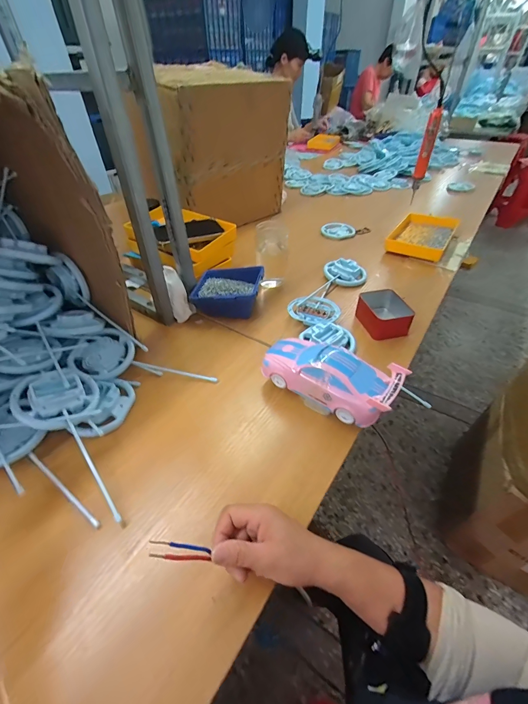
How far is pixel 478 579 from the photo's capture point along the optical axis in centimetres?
93.8

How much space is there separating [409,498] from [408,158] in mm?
1232

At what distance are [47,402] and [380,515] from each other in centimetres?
107.1

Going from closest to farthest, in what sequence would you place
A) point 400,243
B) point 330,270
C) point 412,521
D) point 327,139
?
point 330,270, point 400,243, point 412,521, point 327,139

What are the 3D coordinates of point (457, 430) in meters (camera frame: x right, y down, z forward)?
(0.781, 0.319, 1.269)

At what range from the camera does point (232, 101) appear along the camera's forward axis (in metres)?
0.730

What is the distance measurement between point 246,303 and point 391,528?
927 mm

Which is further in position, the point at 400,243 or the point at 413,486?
the point at 413,486

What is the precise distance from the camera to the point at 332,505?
110.5 cm

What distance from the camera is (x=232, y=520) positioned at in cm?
31.8

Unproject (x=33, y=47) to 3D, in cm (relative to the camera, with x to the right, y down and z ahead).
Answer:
(-40.1, -53.2, 54.7)

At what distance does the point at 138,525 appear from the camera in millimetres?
383

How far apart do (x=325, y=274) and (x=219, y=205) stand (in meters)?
0.389

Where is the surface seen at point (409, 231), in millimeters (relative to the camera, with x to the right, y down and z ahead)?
(400, -333, 863)

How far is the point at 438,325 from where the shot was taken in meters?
1.533

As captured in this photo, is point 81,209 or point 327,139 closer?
point 81,209

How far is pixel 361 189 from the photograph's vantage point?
1.116 meters

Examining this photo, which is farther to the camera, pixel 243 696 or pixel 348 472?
pixel 348 472

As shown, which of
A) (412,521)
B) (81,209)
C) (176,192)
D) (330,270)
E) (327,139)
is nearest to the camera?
(81,209)

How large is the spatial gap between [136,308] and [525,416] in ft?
2.868

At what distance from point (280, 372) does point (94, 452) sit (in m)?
0.289

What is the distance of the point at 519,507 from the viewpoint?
0.741m

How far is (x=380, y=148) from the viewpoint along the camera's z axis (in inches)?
52.31
